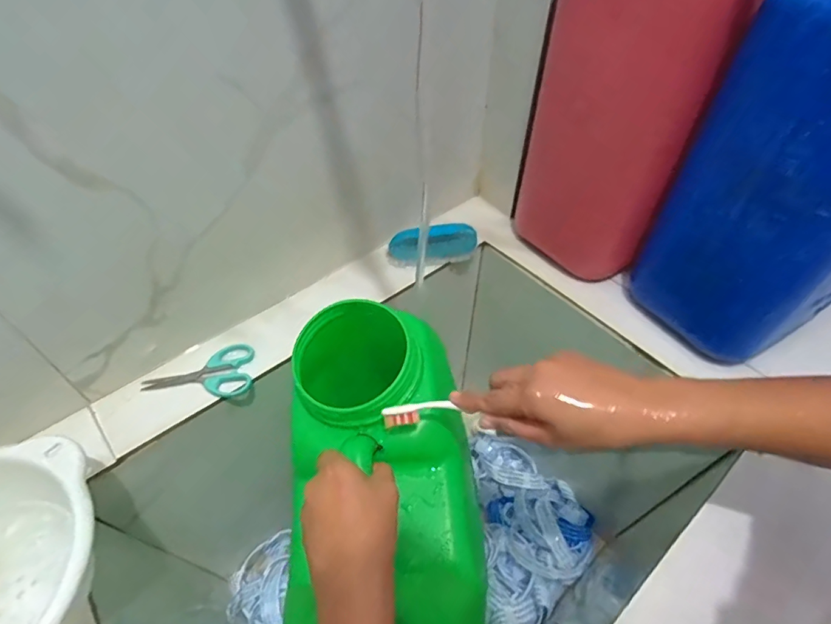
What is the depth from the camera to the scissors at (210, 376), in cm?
55.0
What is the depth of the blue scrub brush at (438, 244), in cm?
65.9
